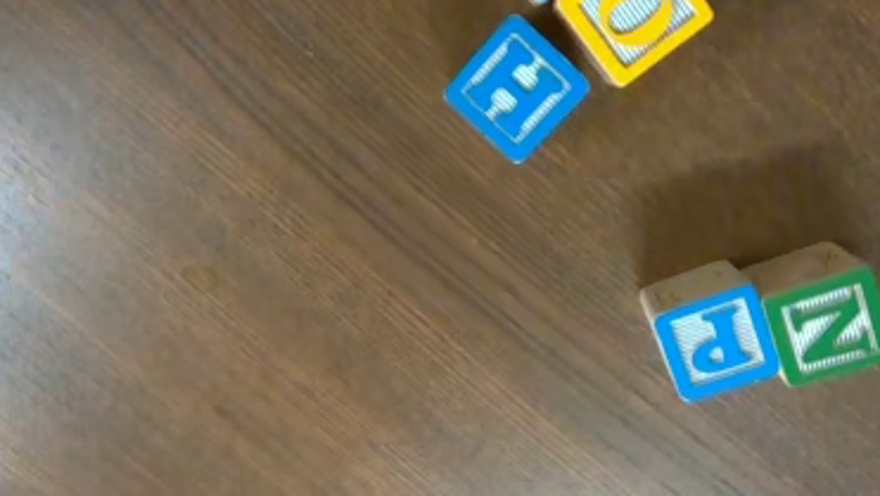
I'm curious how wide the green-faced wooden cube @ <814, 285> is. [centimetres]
around 3.0 centimeters
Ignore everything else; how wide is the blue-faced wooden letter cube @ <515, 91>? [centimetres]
around 3.0 centimeters
